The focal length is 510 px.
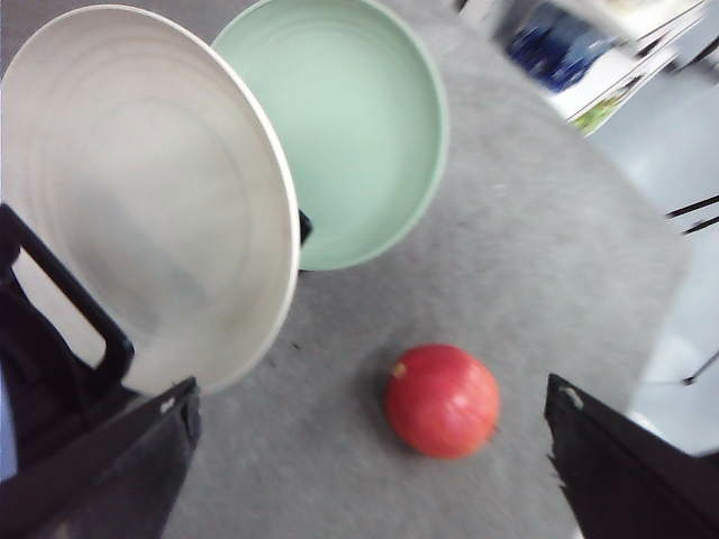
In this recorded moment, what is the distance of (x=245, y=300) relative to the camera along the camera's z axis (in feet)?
0.979

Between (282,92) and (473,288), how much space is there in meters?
0.263

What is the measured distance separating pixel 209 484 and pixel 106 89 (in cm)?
25.3

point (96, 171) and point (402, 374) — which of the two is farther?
point (402, 374)

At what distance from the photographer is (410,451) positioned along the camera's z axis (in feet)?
1.263

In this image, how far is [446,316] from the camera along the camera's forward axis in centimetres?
48.4

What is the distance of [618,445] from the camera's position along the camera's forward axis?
93mm

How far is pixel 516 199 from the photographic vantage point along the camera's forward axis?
626 millimetres

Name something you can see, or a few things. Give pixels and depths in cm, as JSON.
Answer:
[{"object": "white plate", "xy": [135, 191], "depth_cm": 31.9}, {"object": "pomegranate", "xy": [440, 399], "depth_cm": 34.3}]

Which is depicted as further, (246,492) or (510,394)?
(510,394)

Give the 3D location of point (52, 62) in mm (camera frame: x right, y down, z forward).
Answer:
(-188, -121, 299)

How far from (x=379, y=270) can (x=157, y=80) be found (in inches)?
10.04

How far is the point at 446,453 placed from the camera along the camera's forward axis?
34.9 centimetres

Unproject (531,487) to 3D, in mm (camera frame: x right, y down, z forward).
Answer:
(124, 172, 402)

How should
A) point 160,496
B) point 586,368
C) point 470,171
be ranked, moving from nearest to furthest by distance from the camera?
point 160,496 → point 586,368 → point 470,171

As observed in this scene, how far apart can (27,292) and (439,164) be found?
295 mm

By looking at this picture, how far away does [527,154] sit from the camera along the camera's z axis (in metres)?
0.685

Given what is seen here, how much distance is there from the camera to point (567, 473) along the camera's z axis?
11.3 cm
